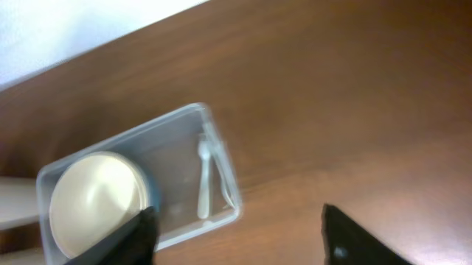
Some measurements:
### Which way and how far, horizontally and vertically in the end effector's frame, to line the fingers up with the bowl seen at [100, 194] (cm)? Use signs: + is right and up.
(-25.2, -22.2)

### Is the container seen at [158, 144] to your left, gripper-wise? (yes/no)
yes

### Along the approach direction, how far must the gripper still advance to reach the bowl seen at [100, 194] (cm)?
28.3

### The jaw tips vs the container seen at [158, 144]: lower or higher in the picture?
lower

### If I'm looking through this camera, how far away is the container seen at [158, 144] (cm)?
47.3

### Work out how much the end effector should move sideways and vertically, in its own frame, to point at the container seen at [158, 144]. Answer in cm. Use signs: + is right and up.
(-15.2, -14.9)

